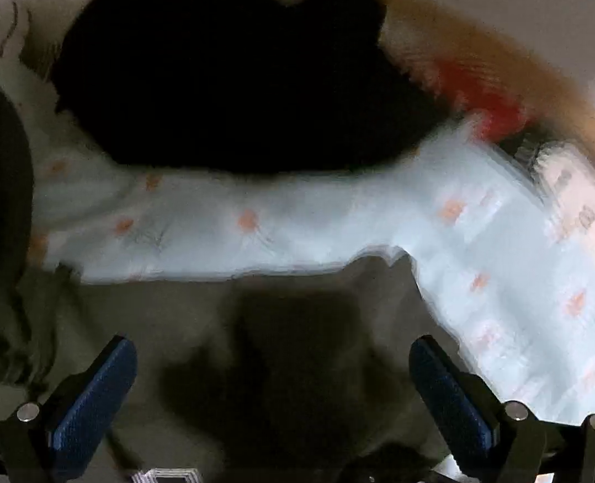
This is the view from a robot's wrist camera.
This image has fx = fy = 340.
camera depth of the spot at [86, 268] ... 287 mm
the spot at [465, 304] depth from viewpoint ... 339 mm
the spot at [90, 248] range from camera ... 303 mm
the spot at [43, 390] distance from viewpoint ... 203 mm
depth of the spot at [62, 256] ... 289 mm
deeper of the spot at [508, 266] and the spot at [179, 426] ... the spot at [508, 266]
